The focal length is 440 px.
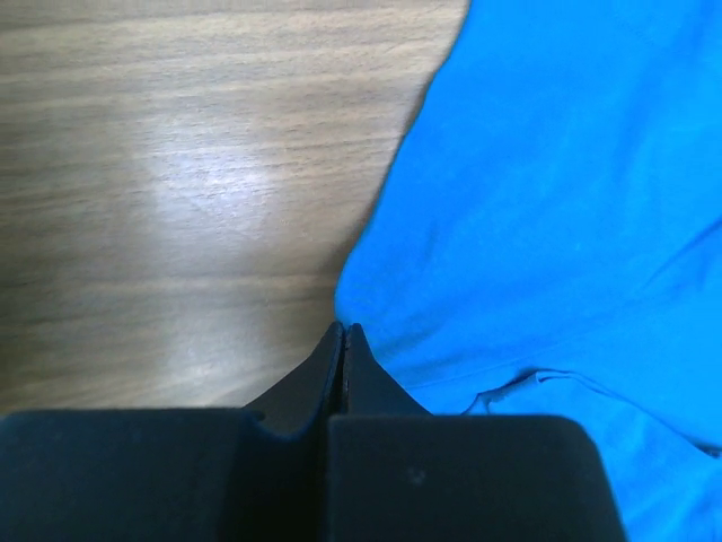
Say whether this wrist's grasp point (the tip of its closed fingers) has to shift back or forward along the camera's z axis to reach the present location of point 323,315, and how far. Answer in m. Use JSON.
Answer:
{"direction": "forward", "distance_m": 0.025}

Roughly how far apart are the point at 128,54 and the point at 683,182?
21.4 centimetres

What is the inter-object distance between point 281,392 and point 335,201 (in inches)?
3.64

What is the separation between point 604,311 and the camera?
0.608 ft

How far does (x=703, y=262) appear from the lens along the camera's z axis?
0.188 meters

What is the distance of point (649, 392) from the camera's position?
0.199 m

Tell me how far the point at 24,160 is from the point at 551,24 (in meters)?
0.189

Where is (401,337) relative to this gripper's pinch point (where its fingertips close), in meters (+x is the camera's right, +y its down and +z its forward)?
(0.021, 0.005, 0.023)

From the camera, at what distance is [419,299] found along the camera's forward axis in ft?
0.559

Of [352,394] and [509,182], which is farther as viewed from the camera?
[509,182]

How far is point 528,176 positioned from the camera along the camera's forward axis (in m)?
0.168

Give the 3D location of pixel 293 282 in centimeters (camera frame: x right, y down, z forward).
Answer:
(-2.7, 0.2, 16.9)

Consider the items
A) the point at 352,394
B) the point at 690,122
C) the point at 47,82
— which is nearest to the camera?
the point at 352,394

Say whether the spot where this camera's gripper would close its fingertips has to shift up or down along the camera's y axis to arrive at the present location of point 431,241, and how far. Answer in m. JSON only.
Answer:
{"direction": "up", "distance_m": 0.032}

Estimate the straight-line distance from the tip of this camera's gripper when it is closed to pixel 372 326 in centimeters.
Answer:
2.3

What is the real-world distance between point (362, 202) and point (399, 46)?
0.182ft

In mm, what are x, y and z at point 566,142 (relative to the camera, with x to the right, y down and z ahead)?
(77, -51, 167)

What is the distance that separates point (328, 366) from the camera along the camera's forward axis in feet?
0.332

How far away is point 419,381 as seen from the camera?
0.585 ft

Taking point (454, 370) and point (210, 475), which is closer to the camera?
point (210, 475)

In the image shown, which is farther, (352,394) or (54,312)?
(54,312)

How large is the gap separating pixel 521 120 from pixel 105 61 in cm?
14.5

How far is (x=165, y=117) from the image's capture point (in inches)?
5.86

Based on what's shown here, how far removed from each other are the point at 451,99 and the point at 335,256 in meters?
0.071

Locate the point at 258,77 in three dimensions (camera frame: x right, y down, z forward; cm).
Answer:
(-3.6, -6.8, 15.0)

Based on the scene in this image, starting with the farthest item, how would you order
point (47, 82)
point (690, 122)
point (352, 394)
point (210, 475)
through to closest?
point (690, 122) → point (47, 82) → point (352, 394) → point (210, 475)

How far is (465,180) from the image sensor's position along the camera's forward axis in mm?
165
